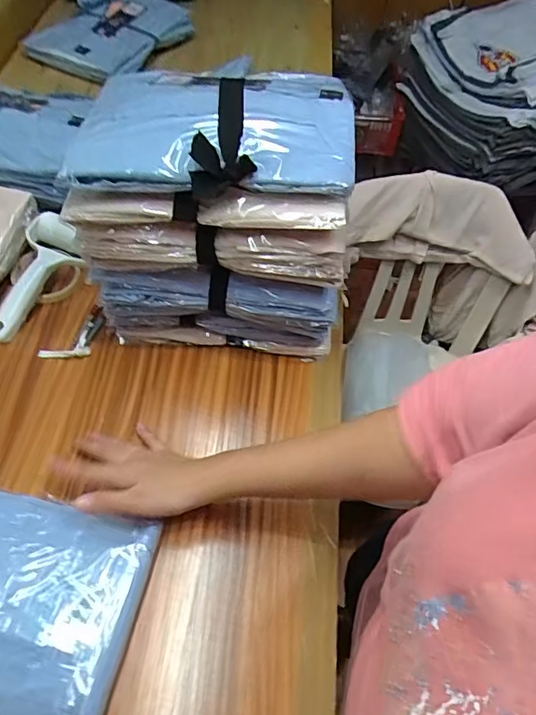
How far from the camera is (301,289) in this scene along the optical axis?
1.713 ft

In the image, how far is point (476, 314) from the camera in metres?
1.17

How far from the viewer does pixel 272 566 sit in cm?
47.7

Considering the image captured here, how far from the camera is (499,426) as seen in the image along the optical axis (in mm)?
307

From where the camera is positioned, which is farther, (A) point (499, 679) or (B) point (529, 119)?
(B) point (529, 119)

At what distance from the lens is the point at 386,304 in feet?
3.86

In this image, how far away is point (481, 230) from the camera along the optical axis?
41.06 inches

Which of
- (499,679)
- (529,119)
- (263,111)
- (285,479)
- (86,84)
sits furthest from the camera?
(529,119)

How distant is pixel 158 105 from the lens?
46.9 centimetres

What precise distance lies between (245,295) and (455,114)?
4.585 ft

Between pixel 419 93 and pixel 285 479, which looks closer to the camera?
pixel 285 479

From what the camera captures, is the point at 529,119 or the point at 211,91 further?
the point at 529,119

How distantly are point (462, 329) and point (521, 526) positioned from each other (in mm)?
1080

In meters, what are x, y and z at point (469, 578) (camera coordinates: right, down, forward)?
(0.089, 0.097, 0.222)

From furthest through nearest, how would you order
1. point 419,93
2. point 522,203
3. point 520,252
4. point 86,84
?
point 522,203
point 419,93
point 520,252
point 86,84

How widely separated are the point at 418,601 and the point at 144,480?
27.1cm

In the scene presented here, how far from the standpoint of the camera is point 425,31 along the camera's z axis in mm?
1558

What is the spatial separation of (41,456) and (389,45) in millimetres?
1677

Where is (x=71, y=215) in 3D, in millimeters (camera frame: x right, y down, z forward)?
(-175, -127, 450)

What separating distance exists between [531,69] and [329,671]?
60.58 inches

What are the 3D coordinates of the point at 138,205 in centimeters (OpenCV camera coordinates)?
(-11.6, -13.5, 45.0)

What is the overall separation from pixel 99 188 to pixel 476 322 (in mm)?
981

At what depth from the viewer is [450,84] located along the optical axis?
1581 millimetres
